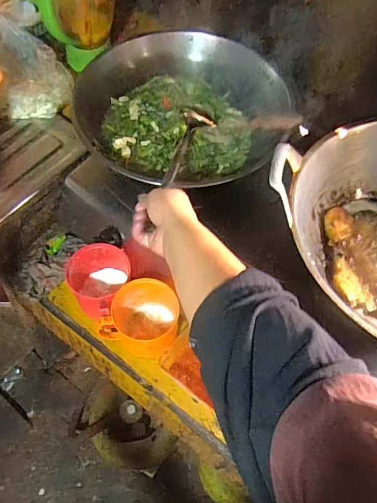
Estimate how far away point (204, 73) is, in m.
0.657
